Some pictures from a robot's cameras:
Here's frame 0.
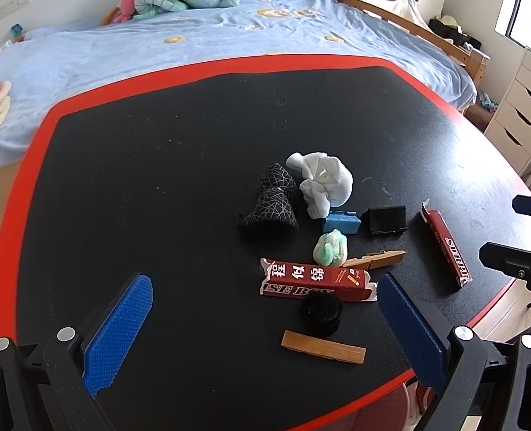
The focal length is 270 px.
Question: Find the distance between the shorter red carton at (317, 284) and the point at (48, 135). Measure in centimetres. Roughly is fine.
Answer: 41

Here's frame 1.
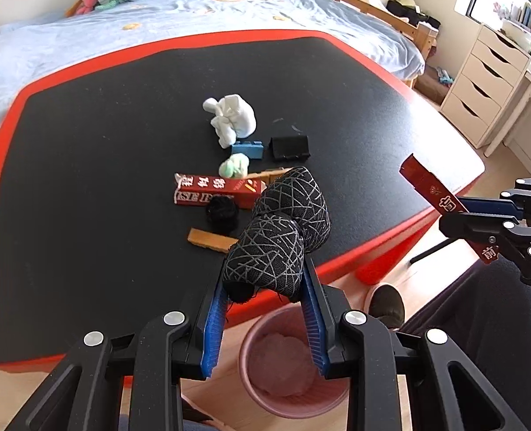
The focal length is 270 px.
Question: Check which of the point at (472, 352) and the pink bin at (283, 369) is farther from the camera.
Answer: pink bin at (283, 369)

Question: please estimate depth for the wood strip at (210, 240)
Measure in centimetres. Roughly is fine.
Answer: 21

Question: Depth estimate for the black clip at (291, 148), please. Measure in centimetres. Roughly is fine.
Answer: 27

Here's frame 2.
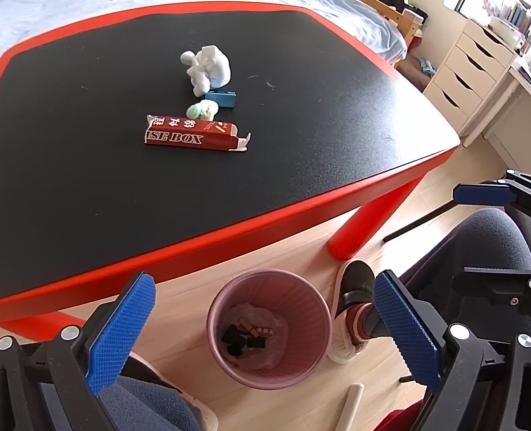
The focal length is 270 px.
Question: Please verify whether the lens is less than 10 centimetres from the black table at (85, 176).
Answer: no

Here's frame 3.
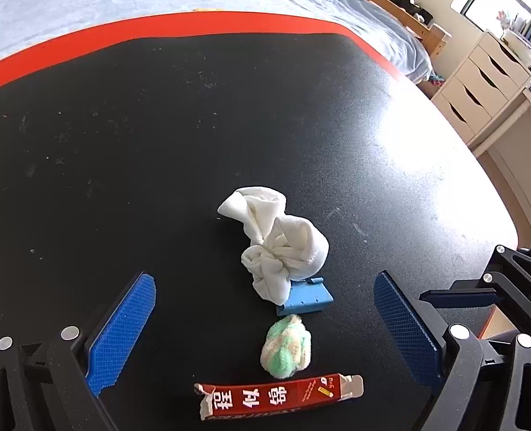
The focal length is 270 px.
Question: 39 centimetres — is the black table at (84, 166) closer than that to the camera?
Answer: yes

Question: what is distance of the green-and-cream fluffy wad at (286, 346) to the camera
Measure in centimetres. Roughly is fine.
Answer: 13

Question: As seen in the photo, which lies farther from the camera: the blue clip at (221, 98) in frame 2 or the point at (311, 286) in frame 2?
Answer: point at (311, 286) in frame 2

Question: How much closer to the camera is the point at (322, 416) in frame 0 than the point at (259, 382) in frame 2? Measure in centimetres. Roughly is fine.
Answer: 23

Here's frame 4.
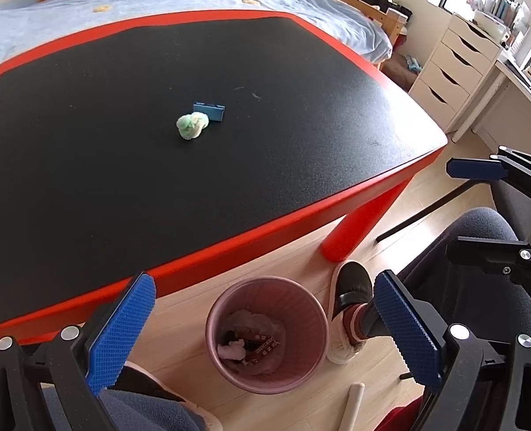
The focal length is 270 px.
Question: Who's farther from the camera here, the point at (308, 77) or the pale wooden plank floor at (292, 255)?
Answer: pale wooden plank floor at (292, 255)

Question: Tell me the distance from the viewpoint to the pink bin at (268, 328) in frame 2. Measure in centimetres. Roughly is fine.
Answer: 58

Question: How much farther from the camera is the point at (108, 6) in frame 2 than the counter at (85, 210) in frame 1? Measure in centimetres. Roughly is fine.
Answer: 30

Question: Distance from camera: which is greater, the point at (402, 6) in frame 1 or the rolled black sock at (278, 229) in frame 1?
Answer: point at (402, 6) in frame 1

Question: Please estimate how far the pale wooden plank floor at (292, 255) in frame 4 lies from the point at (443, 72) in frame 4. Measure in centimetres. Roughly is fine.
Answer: 138

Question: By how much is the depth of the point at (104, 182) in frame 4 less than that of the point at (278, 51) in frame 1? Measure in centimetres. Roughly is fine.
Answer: 23

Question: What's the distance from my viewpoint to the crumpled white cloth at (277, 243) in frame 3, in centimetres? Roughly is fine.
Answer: 13

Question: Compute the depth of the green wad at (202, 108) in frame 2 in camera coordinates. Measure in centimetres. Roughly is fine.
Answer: 23

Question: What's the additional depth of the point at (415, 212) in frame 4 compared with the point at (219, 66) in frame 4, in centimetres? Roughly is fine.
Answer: 60

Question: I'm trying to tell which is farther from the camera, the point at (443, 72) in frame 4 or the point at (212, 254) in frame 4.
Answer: point at (443, 72) in frame 4

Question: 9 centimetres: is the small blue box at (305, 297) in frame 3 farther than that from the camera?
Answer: yes

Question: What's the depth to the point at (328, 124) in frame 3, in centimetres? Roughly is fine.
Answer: 25

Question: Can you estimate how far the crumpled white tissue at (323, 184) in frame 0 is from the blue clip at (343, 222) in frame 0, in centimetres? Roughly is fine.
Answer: 4

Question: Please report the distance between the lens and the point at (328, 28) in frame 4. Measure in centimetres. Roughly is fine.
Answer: 69

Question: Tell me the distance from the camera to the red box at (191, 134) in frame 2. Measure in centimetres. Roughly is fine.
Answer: 22

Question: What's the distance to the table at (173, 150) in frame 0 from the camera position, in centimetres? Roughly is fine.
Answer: 28

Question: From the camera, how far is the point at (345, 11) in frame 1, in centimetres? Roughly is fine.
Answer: 91

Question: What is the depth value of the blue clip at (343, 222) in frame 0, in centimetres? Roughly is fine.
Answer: 22

